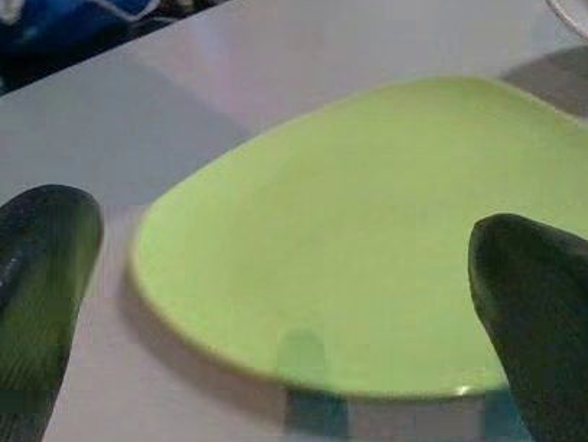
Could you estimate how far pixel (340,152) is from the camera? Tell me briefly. Estimated at 33.7 centimeters.
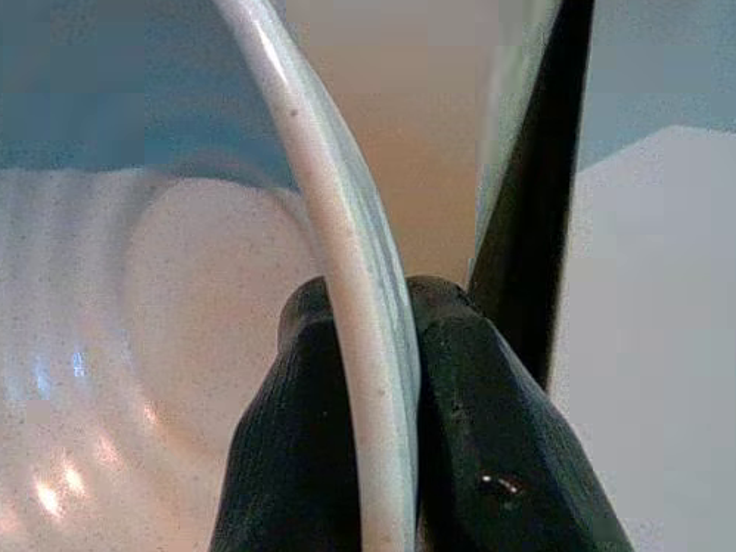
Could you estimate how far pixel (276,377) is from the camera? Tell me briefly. Estimated at 6.9 centimeters.
